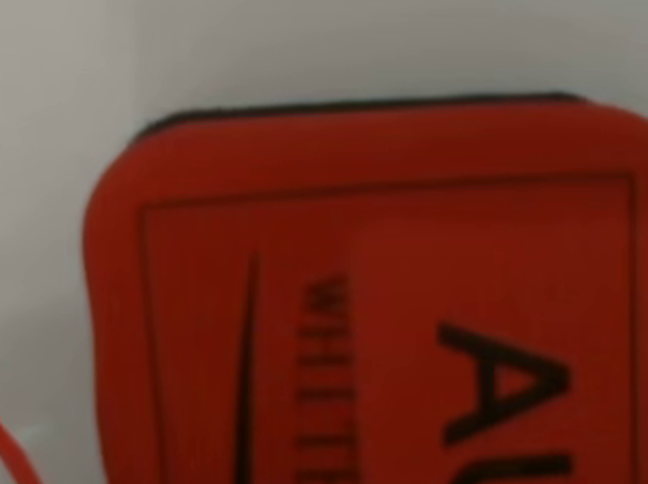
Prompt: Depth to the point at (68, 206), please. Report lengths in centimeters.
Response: 12.7 cm.

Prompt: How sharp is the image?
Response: Soft and somewhat blurry

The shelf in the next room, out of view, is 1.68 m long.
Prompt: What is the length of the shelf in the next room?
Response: The shelf in the next room is 1.68 m long.

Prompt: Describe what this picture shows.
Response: A red, rounded item with black printing and a dark edge, apparently a whiteboard eraser, sits against a plain pale grey surface.

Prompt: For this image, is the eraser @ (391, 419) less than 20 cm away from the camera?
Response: Yes.

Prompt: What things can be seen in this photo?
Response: A red item with black lettering, a thin red curved shape at the lower left, and a pale grey surface.

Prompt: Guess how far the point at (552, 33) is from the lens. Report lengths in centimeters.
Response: 12.7 cm.

